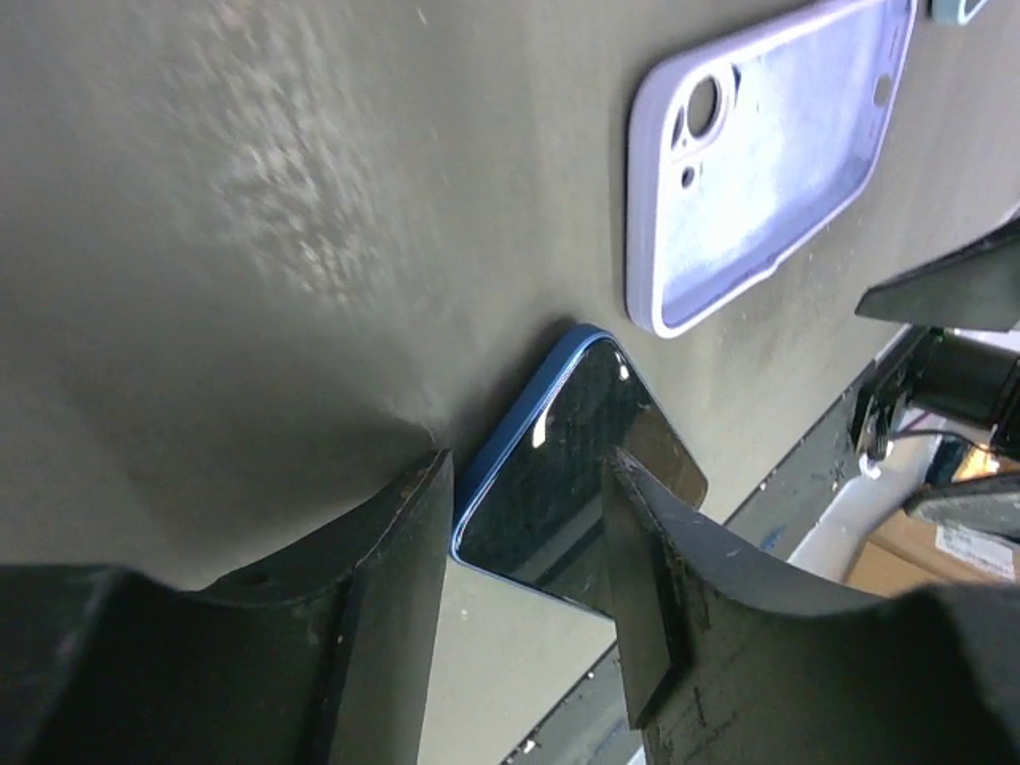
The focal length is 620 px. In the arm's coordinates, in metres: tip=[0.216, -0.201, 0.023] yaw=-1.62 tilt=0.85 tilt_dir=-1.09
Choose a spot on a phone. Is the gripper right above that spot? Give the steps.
Phone: at (529, 493)
Going straight down, the gripper lands at: (502, 451)
Offset right in the picture ≈ 0.009 m
Offset up in the picture ≈ -0.018 m
Picture right, in the arm's axes = (cos(yaw), sin(yaw)) = (cos(-1.62), sin(-1.62)) = (-0.049, -0.999)
Picture up, in the arm's axes = (-sin(yaw), cos(yaw)) = (0.999, -0.049)
Move = offset right × picture right + offset up × picture up = 0.009 × (-0.049, -0.999) + (-0.018) × (0.999, -0.049) = (-0.018, -0.008) m
Target = tip + move = (0.216, -0.201) + (-0.018, -0.008) = (0.198, -0.209) m
Distance to move = √((-0.018)² + (-0.008)²) = 0.01970 m
Lined up (within 0.02 m)? 0.01970 < 0.02, so yes
